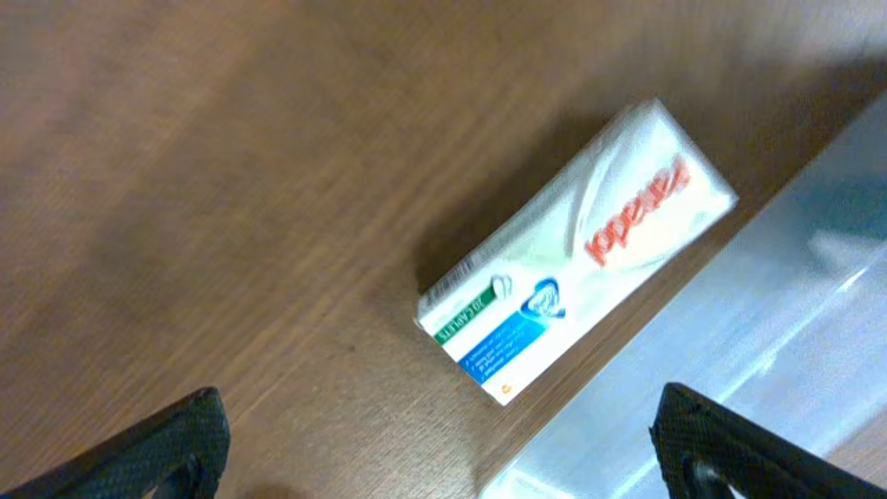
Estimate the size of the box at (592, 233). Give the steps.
Physical span ≈ 12.0 cm
Edge pixels: (452, 356), (693, 146)
Apparent span = √((693 − 452)² + (356 − 146)²) = 320 px
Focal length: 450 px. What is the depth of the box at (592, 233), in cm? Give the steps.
Depth = focal length × physical span / apparent span = 450 × 12.0 / 320 = 16.9 cm
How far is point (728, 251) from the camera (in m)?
0.200
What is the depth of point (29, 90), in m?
0.188
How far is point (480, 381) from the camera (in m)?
0.179
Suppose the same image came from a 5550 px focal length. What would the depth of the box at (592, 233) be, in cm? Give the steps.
Depth = focal length × physical span / apparent span = 5550 × 12.0 / 320 = 208.1 cm
